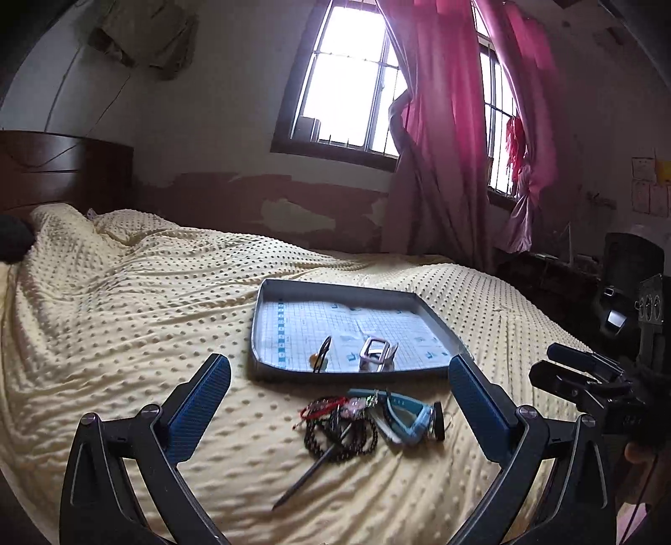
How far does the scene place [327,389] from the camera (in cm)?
30.3

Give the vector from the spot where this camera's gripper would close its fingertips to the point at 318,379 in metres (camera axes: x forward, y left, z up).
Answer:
(0.173, 0.023, -0.084)

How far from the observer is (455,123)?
104.8 cm

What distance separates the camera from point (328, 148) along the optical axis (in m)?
1.154

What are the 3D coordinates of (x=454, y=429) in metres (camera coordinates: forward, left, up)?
(0.260, -0.147, -0.183)

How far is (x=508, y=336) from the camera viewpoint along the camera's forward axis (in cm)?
47.2

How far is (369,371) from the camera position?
0.316 meters

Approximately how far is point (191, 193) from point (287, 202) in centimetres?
53.5

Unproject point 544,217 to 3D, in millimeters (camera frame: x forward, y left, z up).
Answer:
(1280, -1398, 438)

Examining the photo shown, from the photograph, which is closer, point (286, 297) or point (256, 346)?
point (256, 346)

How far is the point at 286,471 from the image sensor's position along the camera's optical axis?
0.181 meters

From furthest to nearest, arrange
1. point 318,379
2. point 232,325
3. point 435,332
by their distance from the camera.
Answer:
point 435,332, point 232,325, point 318,379

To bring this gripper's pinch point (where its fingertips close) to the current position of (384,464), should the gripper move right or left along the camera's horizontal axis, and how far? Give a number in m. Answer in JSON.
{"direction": "right", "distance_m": 0.050}

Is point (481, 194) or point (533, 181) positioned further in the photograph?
point (533, 181)

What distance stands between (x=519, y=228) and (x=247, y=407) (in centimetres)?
160.6

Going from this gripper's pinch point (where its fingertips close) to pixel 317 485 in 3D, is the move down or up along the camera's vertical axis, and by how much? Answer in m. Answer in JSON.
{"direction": "down", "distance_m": 0.147}

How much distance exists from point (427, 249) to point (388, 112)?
0.769 metres

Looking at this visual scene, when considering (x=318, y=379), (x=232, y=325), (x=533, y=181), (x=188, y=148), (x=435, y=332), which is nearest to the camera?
(x=318, y=379)

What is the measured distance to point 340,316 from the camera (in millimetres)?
484

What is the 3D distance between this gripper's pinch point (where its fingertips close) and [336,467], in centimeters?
15.9

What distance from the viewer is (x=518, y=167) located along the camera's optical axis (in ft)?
4.107

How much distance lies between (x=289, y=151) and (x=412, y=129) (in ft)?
2.180

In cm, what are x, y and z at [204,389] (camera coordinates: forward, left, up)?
(8.2, 5.0, -4.0)

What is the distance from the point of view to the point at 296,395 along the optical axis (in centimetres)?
28.0

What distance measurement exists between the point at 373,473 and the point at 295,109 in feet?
4.602

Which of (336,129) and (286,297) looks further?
(336,129)

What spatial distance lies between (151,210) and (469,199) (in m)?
1.723
